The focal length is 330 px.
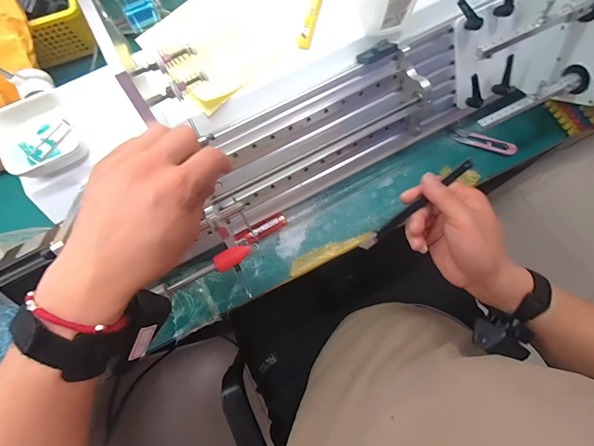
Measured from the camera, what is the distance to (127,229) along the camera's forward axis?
239 millimetres

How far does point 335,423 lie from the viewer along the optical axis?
1.099 ft

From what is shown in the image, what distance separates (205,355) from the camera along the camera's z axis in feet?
3.746

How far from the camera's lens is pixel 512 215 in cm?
184.1

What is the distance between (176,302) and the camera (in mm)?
470

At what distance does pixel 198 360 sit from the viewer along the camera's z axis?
112.8 cm

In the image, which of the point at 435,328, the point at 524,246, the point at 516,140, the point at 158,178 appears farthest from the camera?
the point at 524,246

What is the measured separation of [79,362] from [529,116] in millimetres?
646

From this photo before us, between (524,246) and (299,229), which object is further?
(524,246)

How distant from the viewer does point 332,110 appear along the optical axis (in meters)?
0.413

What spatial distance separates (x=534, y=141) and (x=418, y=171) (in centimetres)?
18.3

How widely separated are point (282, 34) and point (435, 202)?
26.7 centimetres

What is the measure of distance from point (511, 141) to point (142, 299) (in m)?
0.545

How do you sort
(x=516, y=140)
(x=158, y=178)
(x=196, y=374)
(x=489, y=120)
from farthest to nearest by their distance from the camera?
(x=196, y=374)
(x=516, y=140)
(x=489, y=120)
(x=158, y=178)

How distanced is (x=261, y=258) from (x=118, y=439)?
92.9 centimetres

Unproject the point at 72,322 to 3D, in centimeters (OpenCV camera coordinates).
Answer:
(-15.2, 6.7, 22.6)

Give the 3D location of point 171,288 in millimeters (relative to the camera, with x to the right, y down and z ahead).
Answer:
(-137, 72, 363)

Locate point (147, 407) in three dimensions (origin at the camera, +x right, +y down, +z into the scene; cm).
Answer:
(-46.8, 57.6, 103.9)

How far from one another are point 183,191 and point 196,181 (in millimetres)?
14

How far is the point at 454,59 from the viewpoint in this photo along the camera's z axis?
1.460 ft

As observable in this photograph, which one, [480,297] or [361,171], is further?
[361,171]

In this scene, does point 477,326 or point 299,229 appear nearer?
point 477,326

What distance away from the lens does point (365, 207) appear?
0.498 metres
